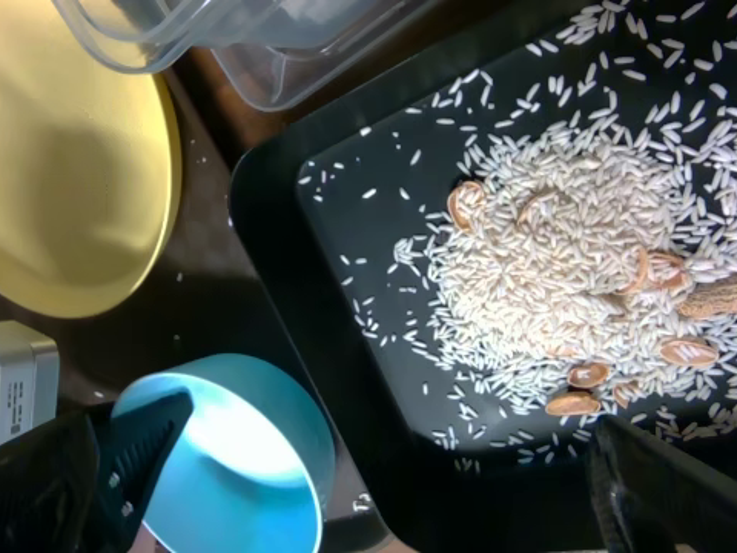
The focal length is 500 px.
Query: Imagine arms parked at each side of the frame. Which arm, left or right, would need to stretch more to reach the yellow plate at (40, 132)?
Result: right
Query: Trimming one side off the image so that the part of the light blue bowl at (244, 481) is cut out, which side goes, the right or left?
Result: left
